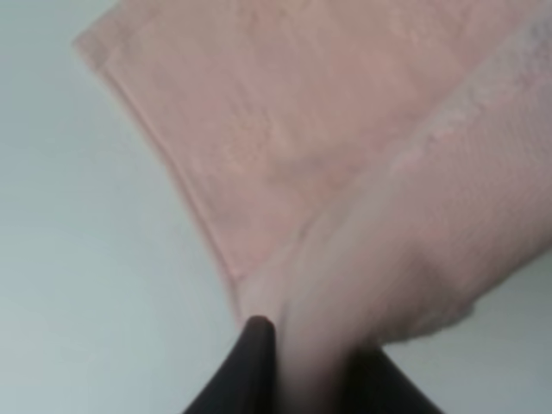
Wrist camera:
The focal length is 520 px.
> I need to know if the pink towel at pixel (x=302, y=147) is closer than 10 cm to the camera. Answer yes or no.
No.
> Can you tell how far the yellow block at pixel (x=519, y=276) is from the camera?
Not in this picture.
